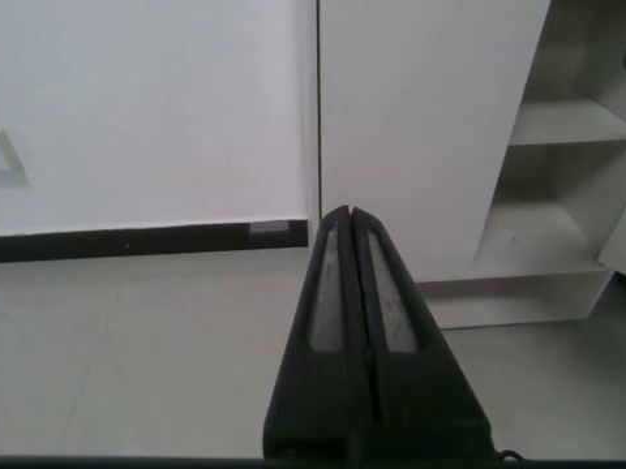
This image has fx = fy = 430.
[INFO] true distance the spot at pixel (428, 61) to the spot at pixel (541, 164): 45.3 cm
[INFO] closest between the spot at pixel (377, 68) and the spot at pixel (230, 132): the spot at pixel (377, 68)
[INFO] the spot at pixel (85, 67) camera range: 61.6 cm
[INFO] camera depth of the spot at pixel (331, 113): 44.2 cm
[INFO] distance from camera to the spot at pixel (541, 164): 76.1 cm
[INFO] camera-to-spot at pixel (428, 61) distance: 42.2 cm
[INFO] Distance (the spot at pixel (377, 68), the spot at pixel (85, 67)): 44.9 cm
